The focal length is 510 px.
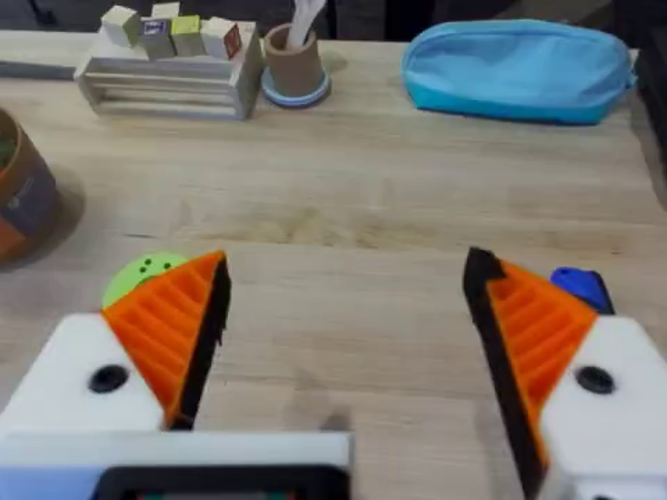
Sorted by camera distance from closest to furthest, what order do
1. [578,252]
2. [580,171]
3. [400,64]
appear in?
[578,252] → [580,171] → [400,64]

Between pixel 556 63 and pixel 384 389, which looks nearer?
pixel 384 389

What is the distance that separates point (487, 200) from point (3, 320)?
0.467 meters

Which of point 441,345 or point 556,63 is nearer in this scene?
point 441,345

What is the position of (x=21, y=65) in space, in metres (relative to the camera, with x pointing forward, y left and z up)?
(0.635, 0.390, 0.231)

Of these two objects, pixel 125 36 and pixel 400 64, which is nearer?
pixel 125 36

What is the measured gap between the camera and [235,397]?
41.5cm

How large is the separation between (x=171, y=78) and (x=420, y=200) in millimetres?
310

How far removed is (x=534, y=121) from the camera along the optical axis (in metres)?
0.562

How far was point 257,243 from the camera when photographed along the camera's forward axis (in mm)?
492

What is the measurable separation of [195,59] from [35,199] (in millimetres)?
225

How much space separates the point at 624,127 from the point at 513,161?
139 millimetres

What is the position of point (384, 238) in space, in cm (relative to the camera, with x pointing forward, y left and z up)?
(48.9, -4.9, 1.1)

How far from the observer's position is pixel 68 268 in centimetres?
48.5

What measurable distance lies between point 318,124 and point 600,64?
0.972 ft

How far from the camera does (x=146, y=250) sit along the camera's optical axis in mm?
493

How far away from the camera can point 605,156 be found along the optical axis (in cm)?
53.2

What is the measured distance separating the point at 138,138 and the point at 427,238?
13.43 inches

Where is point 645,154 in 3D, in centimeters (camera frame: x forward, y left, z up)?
(53.1, -33.0, 10.1)

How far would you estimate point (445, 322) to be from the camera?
44.2 centimetres

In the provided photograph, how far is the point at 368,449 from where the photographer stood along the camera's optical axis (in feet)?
1.281

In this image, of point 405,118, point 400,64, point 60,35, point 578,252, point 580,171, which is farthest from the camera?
point 60,35

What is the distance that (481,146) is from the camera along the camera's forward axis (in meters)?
0.545
